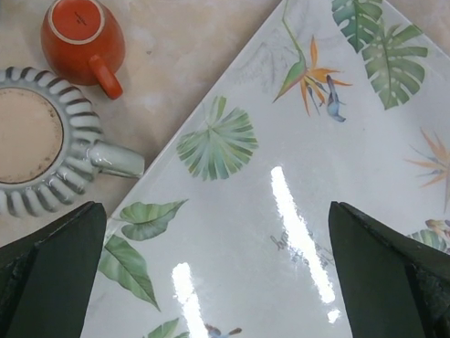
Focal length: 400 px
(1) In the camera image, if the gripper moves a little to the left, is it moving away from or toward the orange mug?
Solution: Toward.
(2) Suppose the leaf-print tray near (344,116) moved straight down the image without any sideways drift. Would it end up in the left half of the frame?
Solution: No.
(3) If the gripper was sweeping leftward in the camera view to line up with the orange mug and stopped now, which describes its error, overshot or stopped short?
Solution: Stopped short.
